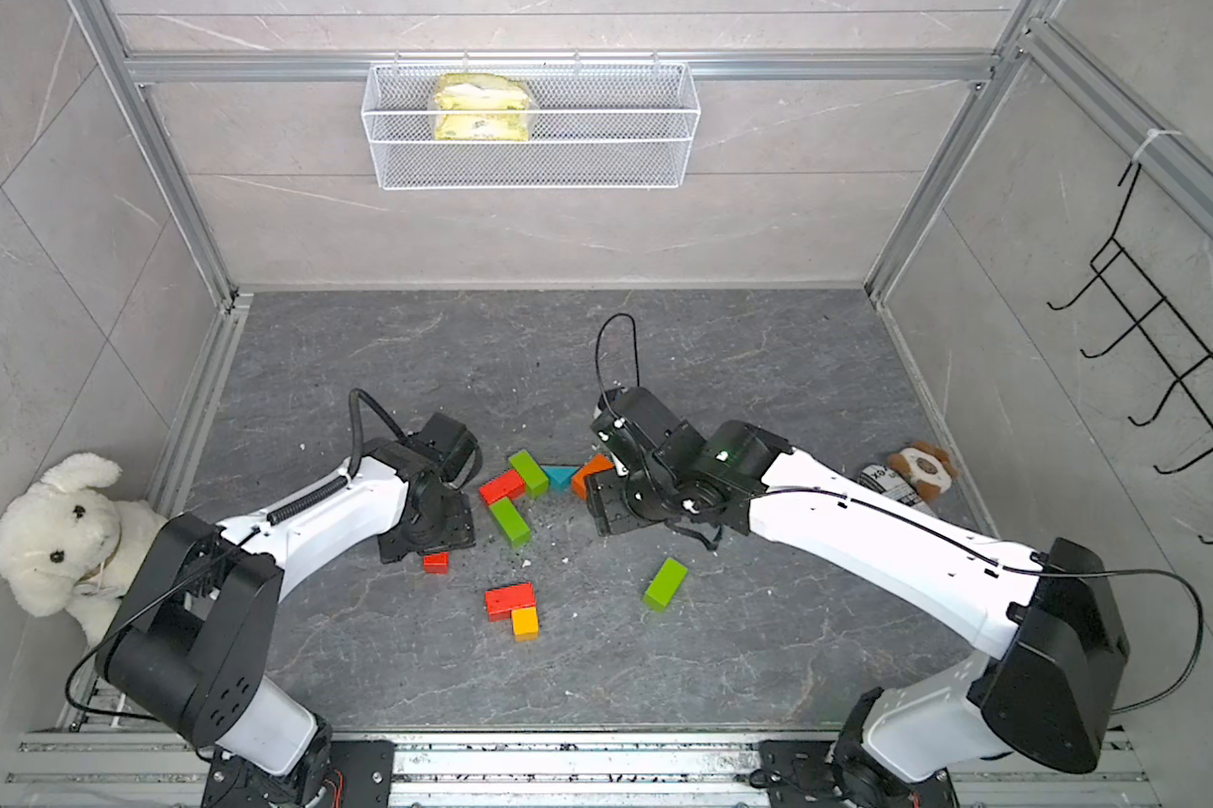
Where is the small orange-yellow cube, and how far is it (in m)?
(526, 624), 0.836 m
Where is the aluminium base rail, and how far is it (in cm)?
(90, 804), 73.6 cm
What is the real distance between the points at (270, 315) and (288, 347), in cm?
9.0
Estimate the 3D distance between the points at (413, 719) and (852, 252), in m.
1.026
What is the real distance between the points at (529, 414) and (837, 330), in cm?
56.3
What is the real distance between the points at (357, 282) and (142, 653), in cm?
87.9
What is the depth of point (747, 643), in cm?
84.7
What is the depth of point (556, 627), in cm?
85.9
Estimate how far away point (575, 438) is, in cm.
103.6
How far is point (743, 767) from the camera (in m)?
0.766
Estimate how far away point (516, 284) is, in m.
1.257
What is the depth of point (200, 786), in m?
0.750
